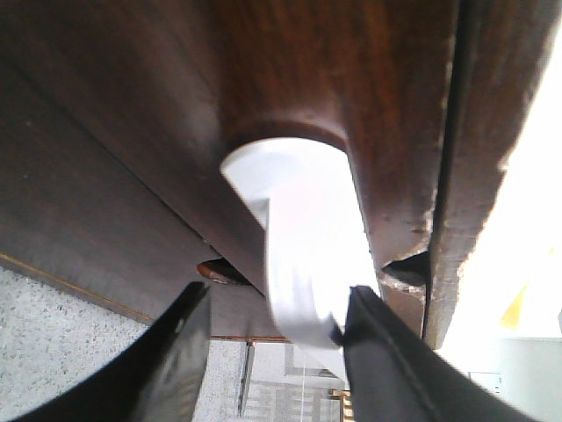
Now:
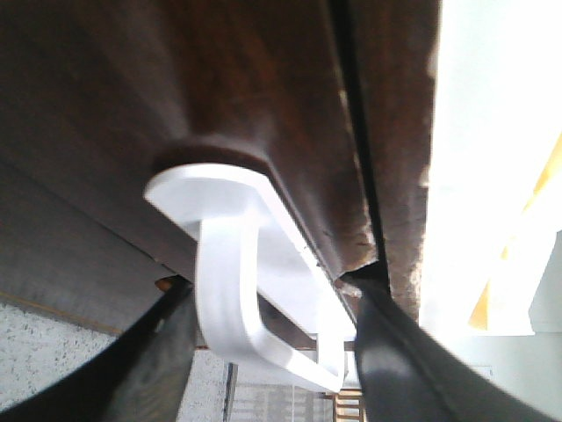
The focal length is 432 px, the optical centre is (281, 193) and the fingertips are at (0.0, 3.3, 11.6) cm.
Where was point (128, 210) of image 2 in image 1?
[193, 188]
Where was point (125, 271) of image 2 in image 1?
[170, 252]
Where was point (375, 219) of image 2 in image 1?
[439, 205]
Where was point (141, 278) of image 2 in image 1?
[185, 260]
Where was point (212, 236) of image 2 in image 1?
[276, 216]
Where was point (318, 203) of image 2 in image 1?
[386, 186]
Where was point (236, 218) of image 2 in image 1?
[303, 197]
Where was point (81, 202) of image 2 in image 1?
[148, 176]
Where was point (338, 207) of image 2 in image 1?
[407, 189]
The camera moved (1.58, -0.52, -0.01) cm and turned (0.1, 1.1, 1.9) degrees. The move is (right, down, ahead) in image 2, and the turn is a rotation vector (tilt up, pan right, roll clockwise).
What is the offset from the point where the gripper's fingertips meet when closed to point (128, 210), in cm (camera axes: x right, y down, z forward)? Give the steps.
Match in image 1: (193, 188)
Lens distortion: small
Corrected for the turn = (193, 188) rotated by (-0.1, -1.1, -1.9) degrees = (184, 192)
Disparity in x = 184 - 128 = 56 px
Pixels from centre = 184 - 281 = -97 px
Depth = (focal length · move right - pixels from centre · move ahead) / disparity = (432 · 1.58 - (-97) · (-0.01)) / 56 = (682.56 - 0.97) / 56 = 681.59 / 56 = 12.2 cm
Right of the camera = (x - centre x) · depth / focal length = (128 - 281) · 12.2 / 432 = -4.3 cm
Down from the camera = (y - centre y) · depth / focal length = (210 - 193) · 12.2 / 432 = 0.5 cm
From the fingertips = (right, down, depth) - fingertips = (-4.3, 0.5, 12.2) - (0.0, 3.3, 11.6) = (-4.3, -2.8, 0.6) cm
Would the fingertips close on that exact spot? no
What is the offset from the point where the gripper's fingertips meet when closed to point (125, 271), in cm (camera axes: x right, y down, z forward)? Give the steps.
Match in image 1: (170, 252)
Lens distortion: small
Corrected for the turn = (170, 252) rotated by (-0.1, -1.1, -1.9) degrees = (163, 257)
Disparity in x = 163 - 125 = 38 px
Pixels from centre = 163 - 281 = -118 px
Depth = (focal length · move right - pixels from centre · move ahead) / disparity = (432 · 1.58 - (-118) · (-0.01)) / 38 = (682.56 - 1.18) / 38 = 681.38 / 38 = 17.9 cm
Right of the camera = (x - centre x) · depth / focal length = (125 - 281) · 17.9 / 432 = -6.5 cm
Down from the camera = (y - centre y) · depth / focal length = (271 - 193) · 17.9 / 432 = 3.2 cm
From the fingertips = (right, down, depth) - fingertips = (-6.5, 3.2, 17.9) - (0.0, 3.3, 11.6) = (-6.5, -0.1, 6.3) cm
Would the fingertips close on that exact spot? no
